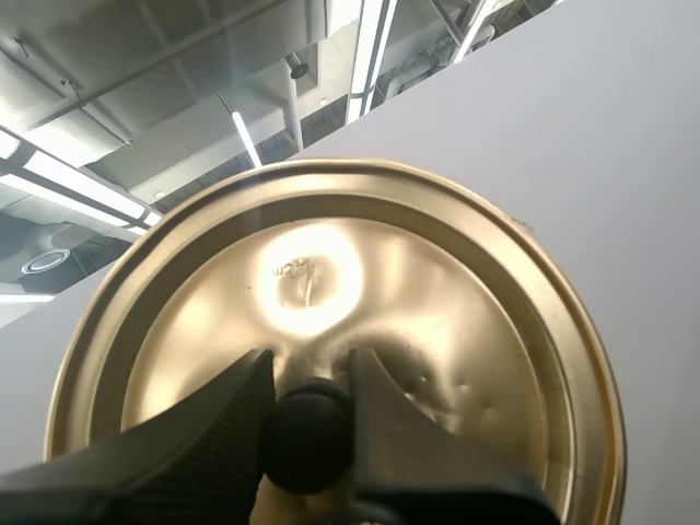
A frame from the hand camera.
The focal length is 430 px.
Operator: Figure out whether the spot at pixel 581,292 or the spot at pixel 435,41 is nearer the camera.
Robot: the spot at pixel 581,292
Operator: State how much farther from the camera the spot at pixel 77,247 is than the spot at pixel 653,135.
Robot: approximately 173 centimeters
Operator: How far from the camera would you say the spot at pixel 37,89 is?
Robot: approximately 143 centimeters
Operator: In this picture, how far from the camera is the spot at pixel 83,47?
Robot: approximately 135 centimeters
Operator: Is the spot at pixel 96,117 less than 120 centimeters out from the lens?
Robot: no
